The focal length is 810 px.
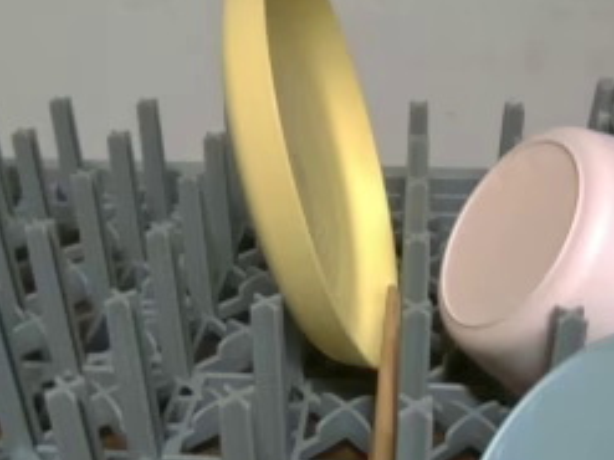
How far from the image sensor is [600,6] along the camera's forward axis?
0.562 m

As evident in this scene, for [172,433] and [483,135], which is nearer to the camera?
[172,433]

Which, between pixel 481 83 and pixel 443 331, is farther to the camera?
pixel 481 83

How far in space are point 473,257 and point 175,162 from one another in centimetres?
30.4

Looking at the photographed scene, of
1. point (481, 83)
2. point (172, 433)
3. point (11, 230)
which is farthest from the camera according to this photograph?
point (481, 83)

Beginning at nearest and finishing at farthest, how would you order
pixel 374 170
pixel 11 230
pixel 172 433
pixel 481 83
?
pixel 172 433
pixel 374 170
pixel 11 230
pixel 481 83

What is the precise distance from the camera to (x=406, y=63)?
590mm

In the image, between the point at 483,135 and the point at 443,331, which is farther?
the point at 483,135

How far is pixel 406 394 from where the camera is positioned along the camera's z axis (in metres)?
0.286

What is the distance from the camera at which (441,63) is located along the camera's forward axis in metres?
0.588

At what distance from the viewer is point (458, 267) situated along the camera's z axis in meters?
0.342

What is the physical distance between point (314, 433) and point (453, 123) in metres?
0.338

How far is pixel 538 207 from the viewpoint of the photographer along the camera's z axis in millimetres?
310

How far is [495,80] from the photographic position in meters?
0.590

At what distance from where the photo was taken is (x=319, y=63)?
0.400 metres

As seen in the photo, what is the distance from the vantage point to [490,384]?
1.147 feet

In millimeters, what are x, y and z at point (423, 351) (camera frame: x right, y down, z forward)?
(41, 43, 279)

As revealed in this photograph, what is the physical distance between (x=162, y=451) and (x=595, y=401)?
18.1 cm

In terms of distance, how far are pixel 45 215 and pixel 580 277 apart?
1.076 feet

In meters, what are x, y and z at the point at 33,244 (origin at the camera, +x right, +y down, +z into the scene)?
(-0.116, 0.007, 0.344)

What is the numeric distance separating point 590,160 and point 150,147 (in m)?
0.278

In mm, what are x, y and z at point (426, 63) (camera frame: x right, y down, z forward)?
(85, -117, 589)

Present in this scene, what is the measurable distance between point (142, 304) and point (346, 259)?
0.117 meters
